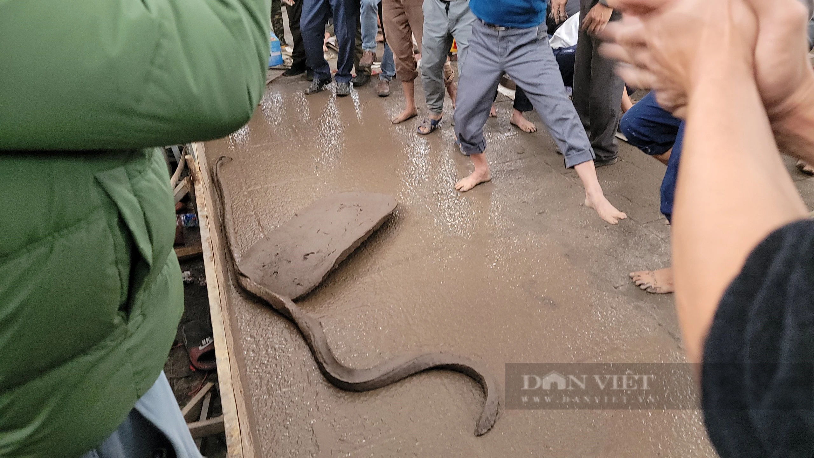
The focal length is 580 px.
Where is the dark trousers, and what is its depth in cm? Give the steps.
Pixel: (656, 141)
Edges: (644, 96), (671, 218)
Size in pixels = √((671 - 644)² + (218 - 96)²) = 125 px
Actual size ≈ 50.0 cm
Depth = focal length × actual size / size in pixels = 580 × 50.0 / 125 = 232.0 cm
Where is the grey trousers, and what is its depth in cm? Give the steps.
Pixel: (527, 76)
Edges: (470, 48), (592, 154)
Size in pixels = √((592 - 470)² + (154 - 48)²) = 162 px
Actual size ≈ 74.9 cm
Depth = focal length × actual size / size in pixels = 580 × 74.9 / 162 = 268.2 cm
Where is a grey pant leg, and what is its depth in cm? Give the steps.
Pixel: (546, 92)
Edges: (517, 30), (582, 162)
Size in pixels = √((582 - 517)² + (162 - 30)²) = 147 px
Actual size ≈ 67.4 cm
Depth = focal length × actual size / size in pixels = 580 × 67.4 / 147 = 265.9 cm
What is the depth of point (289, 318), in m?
2.272
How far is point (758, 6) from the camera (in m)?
0.962
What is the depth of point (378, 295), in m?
2.386
